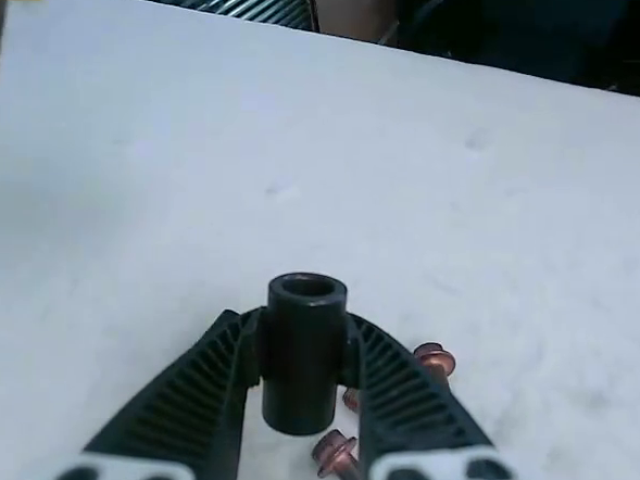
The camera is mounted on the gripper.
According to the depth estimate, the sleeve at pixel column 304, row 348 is 11.7 cm from the camera.
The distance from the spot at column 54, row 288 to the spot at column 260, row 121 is 18.8 cm.
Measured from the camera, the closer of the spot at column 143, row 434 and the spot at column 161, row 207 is the spot at column 143, row 434.
